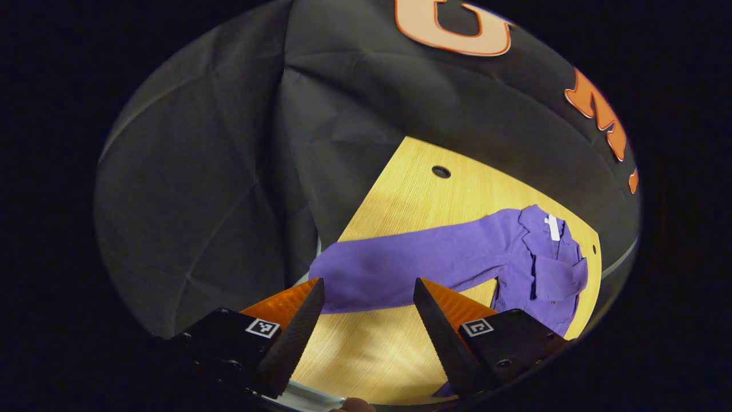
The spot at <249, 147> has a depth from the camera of 441 mm.
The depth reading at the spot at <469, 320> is 74 mm.
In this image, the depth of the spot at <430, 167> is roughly 491 mm.
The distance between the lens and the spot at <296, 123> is 543 mm.
